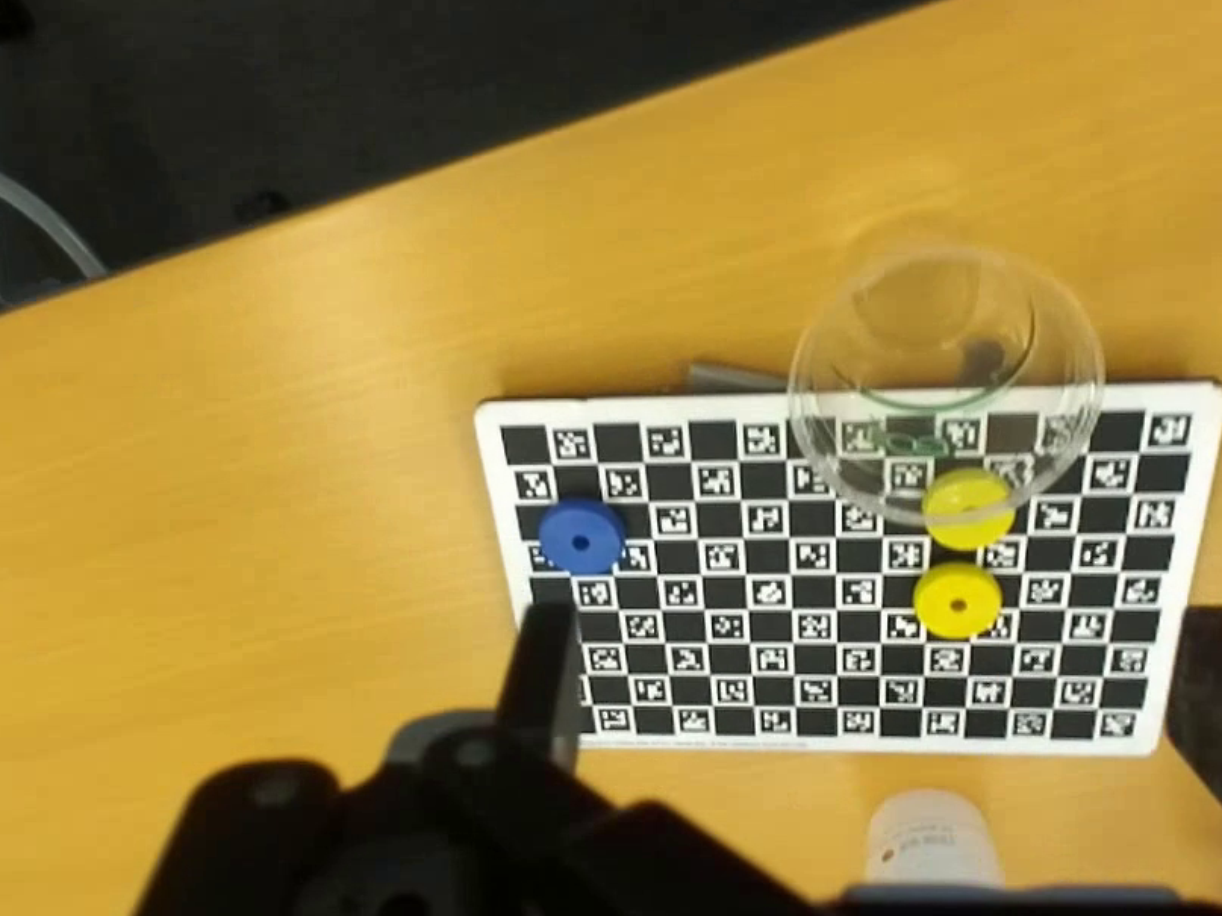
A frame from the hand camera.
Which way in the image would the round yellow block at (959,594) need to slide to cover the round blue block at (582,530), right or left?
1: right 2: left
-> 2
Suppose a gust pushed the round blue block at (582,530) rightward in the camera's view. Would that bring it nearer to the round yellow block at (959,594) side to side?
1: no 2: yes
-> 2
